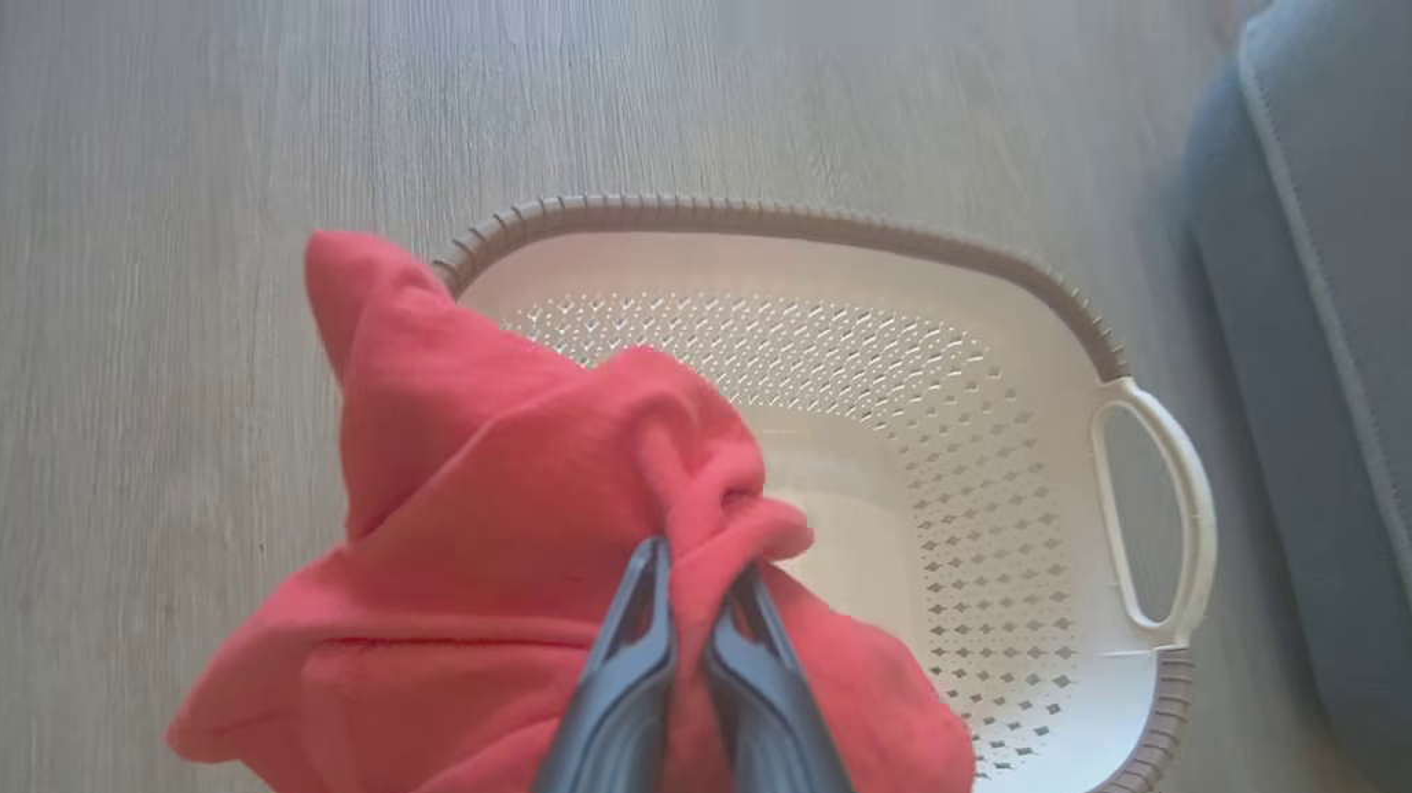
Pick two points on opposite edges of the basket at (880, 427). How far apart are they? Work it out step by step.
Actual span ~ 27.7 cm
Edges: (681, 197), (1168, 759)
Span in the image = sqrt((1168 - 681)**2 + (759 - 197)**2) = 744 px
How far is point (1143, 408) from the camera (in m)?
0.276
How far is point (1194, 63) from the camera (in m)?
0.622
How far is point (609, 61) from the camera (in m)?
0.432
